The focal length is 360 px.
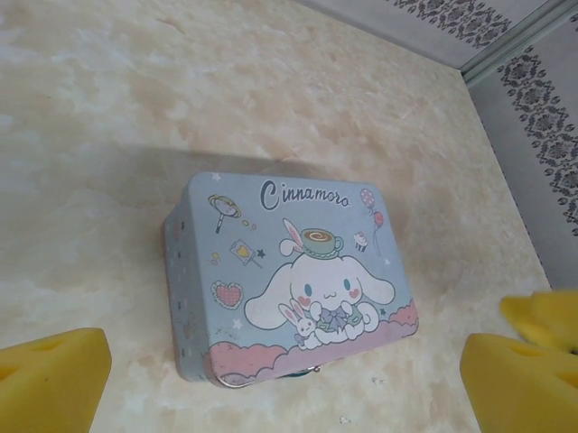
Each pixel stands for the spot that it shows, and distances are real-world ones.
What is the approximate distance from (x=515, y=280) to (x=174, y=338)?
0.512 metres

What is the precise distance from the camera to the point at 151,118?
304 mm

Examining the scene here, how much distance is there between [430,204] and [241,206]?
0.341m

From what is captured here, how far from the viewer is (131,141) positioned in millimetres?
287

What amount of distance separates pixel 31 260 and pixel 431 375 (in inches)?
14.65

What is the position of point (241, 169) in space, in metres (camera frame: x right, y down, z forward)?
(-0.039, -0.048, 0.336)

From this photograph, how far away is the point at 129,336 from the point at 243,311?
0.089 metres

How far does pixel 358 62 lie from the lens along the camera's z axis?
20.46 inches

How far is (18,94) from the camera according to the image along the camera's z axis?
10.02 inches

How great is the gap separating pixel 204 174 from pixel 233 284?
7.1 cm

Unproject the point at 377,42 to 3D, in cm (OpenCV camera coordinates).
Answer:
(15.4, -28.8, 57.4)

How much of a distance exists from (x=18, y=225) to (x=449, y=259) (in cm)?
45.5

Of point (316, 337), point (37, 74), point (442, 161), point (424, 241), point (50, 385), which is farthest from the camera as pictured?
point (442, 161)

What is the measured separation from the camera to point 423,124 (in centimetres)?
55.4

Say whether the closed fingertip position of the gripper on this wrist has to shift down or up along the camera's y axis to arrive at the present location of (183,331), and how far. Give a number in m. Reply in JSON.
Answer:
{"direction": "down", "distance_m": 0.038}

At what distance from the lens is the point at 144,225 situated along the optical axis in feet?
0.880

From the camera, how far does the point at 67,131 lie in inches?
10.36

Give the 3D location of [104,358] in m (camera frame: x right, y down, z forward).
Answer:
(-0.047, 0.037, 0.093)

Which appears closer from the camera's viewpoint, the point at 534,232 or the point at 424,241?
the point at 424,241

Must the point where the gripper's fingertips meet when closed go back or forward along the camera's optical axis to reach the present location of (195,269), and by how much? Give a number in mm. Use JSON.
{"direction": "forward", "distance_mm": 111}

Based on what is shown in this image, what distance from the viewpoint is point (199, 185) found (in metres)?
0.219

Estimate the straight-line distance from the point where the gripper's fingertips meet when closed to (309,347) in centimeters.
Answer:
13.4

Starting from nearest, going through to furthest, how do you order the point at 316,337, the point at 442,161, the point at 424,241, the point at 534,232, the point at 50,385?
the point at 50,385 → the point at 316,337 → the point at 424,241 → the point at 442,161 → the point at 534,232

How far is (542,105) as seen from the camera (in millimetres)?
665

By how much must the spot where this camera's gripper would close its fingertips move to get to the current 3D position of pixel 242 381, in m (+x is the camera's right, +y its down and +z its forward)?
(-0.023, 0.052, 0.096)

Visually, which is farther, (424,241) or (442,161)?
(442,161)

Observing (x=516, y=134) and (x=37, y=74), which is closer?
(x=37, y=74)
